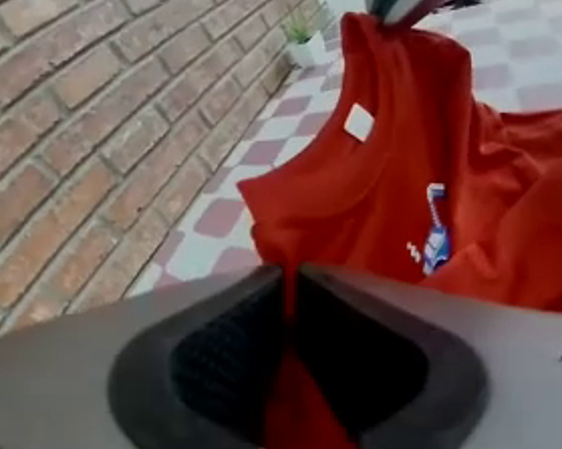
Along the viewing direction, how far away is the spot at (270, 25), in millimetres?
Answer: 614 millimetres.
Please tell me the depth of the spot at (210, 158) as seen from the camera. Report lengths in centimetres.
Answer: 54.2 centimetres.
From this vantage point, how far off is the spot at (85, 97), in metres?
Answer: 0.354 metres.
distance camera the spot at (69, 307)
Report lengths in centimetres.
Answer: 38.9 centimetres.
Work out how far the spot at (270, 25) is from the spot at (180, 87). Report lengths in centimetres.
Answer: 32.0 centimetres.
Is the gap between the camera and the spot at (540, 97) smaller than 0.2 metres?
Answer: No.
